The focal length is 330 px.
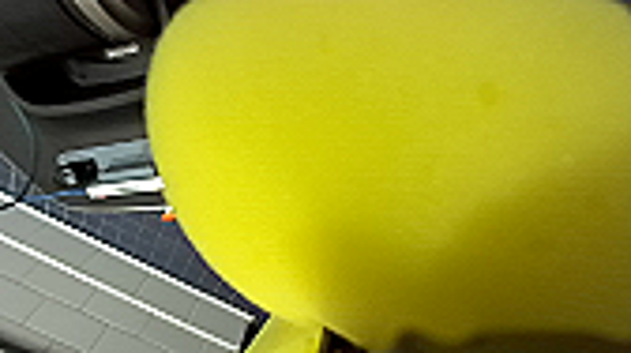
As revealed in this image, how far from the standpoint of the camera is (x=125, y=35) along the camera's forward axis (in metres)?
0.28

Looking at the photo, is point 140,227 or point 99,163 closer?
point 99,163

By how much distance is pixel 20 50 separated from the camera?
0.932ft

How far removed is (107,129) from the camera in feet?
1.18

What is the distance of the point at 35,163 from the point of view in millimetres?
396

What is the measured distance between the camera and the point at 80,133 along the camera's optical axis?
36.6cm

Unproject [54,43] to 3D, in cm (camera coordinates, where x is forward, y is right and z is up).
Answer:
(27.8, -21.5, 11.6)

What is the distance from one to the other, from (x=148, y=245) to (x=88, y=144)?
1.995 feet

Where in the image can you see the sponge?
(396, 163)

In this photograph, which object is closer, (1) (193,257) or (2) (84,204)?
(2) (84,204)

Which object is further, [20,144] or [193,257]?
[193,257]

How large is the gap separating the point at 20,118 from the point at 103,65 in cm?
10.9

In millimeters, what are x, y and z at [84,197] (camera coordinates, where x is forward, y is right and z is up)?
(396, -269, -22)

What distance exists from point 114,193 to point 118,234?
0.61 metres

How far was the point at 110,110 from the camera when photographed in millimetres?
348

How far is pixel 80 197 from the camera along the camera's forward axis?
0.40 m

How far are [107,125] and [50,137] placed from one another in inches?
3.06

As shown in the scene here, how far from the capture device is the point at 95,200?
0.40 metres
